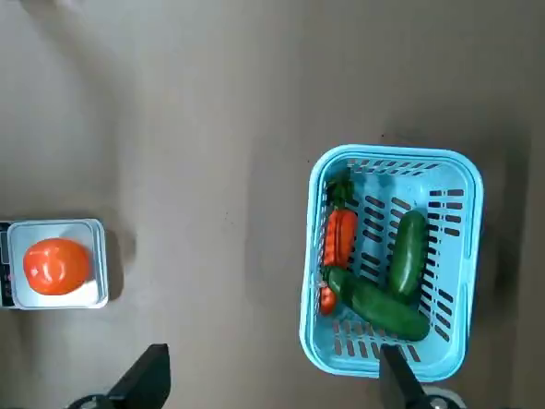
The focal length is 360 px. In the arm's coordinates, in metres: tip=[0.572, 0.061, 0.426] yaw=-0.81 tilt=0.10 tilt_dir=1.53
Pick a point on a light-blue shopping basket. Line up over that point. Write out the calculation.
Light-blue shopping basket: at (397, 153)
Where the gripper would land: (305, 258)
Error right in the image ≈ 0.107 m
Error up in the image ≈ 0.121 m
Image right, in the arm's axes = (cos(yaw), sin(yaw)) = (cos(-0.81), sin(-0.81)) = (0.689, -0.724)
Image up, in the arm's axes = (-sin(yaw), cos(yaw)) = (0.724, 0.689)
Move = error right × image right + error up × image up = 0.107 × (0.689, -0.724) + 0.121 × (0.724, 0.689) = (0.161, 0.006) m
Goal = tip + move = (0.572, 0.061) + (0.161, 0.006) = (0.733, 0.067) m
Length of the move = √(0.161² + 0.006²) = 0.161 m
Lined up before the move (within 0.02 m)? 0.161 ≥ 0.02, so no
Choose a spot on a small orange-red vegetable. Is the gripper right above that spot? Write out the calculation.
Small orange-red vegetable: at (339, 239)
Where the gripper would land: (305, 258)
Error right in the image ≈ 0.046 m
Error up in the image ≈ 0.012 m
Image right, in the arm's axes = (cos(yaw), sin(yaw)) = (cos(-0.81), sin(-0.81)) = (0.689, -0.724)
Image up, in the arm's axes = (-sin(yaw), cos(yaw)) = (0.724, 0.689)
Move = error right × image right + error up × image up = 0.046 × (0.689, -0.724) + 0.012 × (0.724, 0.689) = (0.040, -0.025) m
Goal = tip + move = (0.572, 0.061) + (0.040, -0.025) = (0.612, 0.036) m
Length of the move = √(0.040² + (-0.025)²) = 0.047 m
Lined up (within 0.02 m)? 0.047 ≥ 0.02, so no
